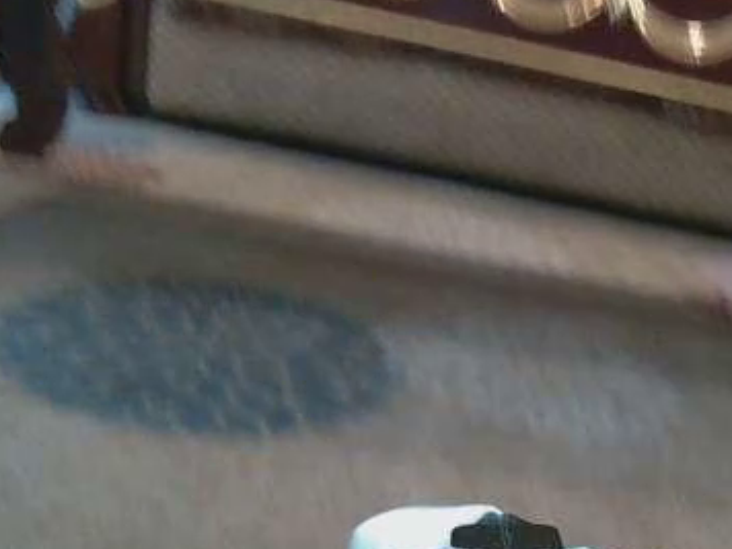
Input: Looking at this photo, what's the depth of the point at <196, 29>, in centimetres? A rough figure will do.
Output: 197 centimetres
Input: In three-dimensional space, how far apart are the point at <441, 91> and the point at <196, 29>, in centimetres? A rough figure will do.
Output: 58 centimetres
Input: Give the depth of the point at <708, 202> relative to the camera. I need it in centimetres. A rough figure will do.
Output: 196 centimetres
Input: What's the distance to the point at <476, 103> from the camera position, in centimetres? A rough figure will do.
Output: 196 centimetres
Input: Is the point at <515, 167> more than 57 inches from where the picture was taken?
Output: Yes
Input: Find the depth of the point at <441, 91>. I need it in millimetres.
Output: 1964 millimetres
